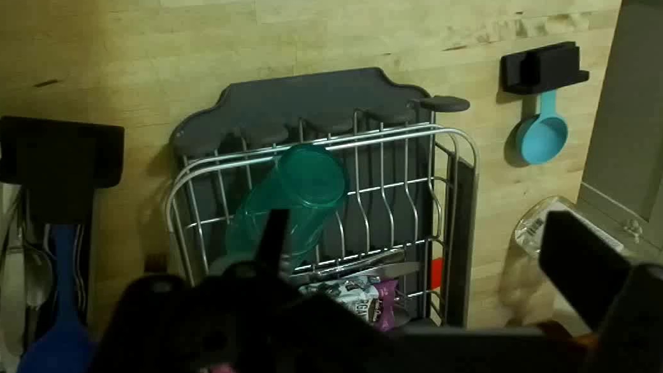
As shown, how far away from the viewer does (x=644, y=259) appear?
111.5 centimetres

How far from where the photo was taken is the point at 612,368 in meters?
0.078

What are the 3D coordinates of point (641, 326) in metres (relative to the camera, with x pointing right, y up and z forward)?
(0.059, -0.026, 0.090)

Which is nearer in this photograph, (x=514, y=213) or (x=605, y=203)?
(x=514, y=213)

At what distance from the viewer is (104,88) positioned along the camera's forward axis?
0.470 m

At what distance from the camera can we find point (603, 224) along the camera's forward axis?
1.225 meters

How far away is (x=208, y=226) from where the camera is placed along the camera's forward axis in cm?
51.9

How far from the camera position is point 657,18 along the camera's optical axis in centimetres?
97.8

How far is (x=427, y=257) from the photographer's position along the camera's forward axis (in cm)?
62.7

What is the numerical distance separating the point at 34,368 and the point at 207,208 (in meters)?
0.252

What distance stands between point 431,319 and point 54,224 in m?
0.494

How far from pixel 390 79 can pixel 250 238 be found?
0.256 meters

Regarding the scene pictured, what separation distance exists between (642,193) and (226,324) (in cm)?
122.9

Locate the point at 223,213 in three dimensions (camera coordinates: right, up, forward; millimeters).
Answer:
(-120, -30, 519)

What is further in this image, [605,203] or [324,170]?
[605,203]

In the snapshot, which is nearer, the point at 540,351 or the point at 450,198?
the point at 540,351

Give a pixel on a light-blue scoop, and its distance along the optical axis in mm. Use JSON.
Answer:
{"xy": [542, 136], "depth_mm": 639}

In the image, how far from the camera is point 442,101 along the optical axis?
0.455 m
